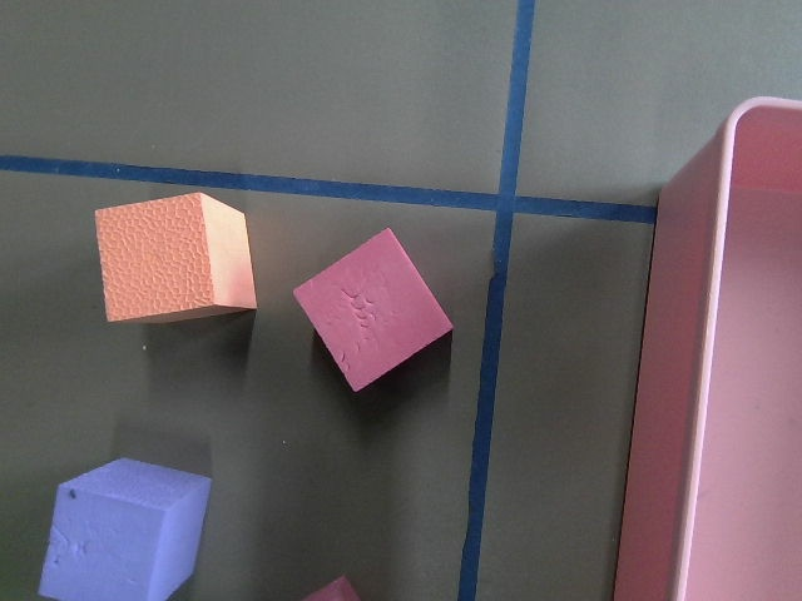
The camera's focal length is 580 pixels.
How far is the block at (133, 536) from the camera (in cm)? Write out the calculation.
Actual size ≈ 8.1 cm
Opposite edges: (52, 522), (197, 548)
Apparent size = sqrt((197 - 52)^2 + (548 - 522)^2) = 147 px
Distance from the camera = focal length * actual size / apparent size = 580 * 8.1 / 147 = 32.0 cm
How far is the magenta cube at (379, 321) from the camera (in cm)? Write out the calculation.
Actual size ≈ 6.1 cm
Opposite edges: (339, 260), (404, 360)
Apparent size = sqrt((404 - 339)^2 + (360 - 260)^2) = 119 px
Distance from the camera = focal length * actual size / apparent size = 580 * 6.1 / 119 = 29.7 cm
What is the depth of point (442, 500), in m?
0.345
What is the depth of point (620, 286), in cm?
34.0
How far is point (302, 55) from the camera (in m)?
0.361
